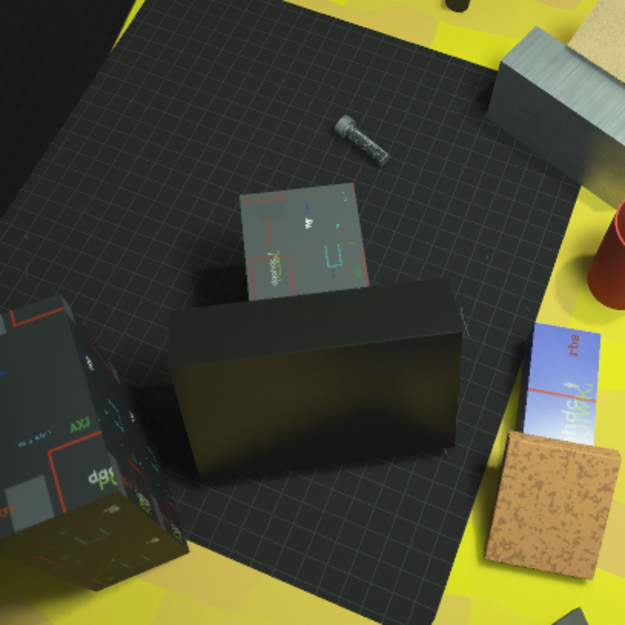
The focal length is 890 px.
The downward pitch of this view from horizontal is 68°.
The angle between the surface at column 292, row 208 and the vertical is 90°.
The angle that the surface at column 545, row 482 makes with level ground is 38°.
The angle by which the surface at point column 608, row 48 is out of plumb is 53°.
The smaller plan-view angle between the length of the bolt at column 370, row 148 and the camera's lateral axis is 46°.
